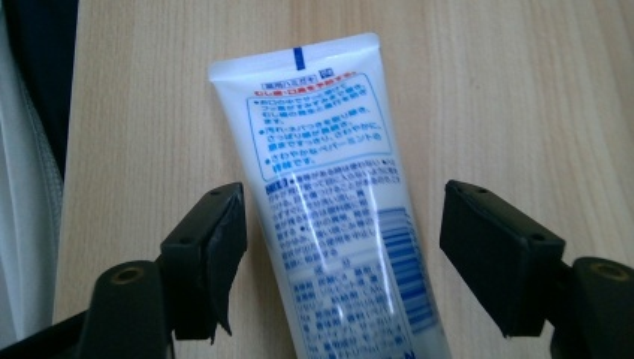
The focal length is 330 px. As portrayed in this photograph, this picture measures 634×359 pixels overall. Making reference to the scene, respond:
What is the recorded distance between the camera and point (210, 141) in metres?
0.121

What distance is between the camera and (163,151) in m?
0.120

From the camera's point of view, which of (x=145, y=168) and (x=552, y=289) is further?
(x=145, y=168)

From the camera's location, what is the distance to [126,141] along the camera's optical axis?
12.0cm

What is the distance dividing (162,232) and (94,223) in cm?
2.5

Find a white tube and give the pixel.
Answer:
(337, 202)

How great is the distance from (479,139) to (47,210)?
0.554 feet

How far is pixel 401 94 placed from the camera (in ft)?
0.411

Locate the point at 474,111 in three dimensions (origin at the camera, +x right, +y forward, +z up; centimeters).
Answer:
(6.1, 12.5, 2.6)

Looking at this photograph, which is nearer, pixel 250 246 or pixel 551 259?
pixel 551 259

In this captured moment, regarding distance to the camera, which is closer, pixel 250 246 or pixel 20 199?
pixel 250 246

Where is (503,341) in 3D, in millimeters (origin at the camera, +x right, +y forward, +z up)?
(63, 109, -55)

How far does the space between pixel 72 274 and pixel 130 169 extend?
41 millimetres

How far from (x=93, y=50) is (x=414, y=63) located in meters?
0.126

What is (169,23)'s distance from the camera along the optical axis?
128mm

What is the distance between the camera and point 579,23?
0.133 metres

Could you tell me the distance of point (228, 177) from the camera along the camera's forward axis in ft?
0.389

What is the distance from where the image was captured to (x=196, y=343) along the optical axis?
103 millimetres
